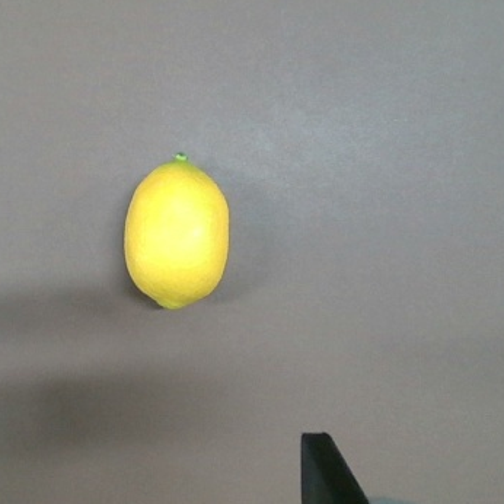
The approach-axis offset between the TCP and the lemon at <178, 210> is 16 centimeters.
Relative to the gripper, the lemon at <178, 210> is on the right.
